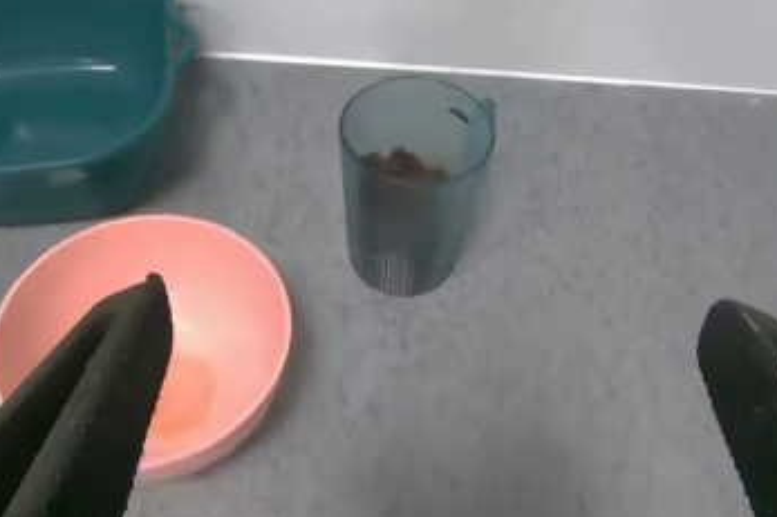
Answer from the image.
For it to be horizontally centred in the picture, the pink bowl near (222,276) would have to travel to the right.
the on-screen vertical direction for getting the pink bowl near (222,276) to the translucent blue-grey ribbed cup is up
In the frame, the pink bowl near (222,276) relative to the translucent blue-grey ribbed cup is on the left.
